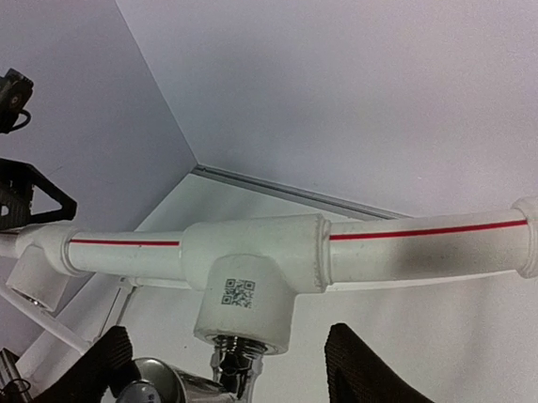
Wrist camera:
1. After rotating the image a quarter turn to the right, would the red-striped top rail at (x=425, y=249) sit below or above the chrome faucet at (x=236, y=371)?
Below.
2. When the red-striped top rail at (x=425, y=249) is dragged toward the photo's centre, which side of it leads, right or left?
Left.
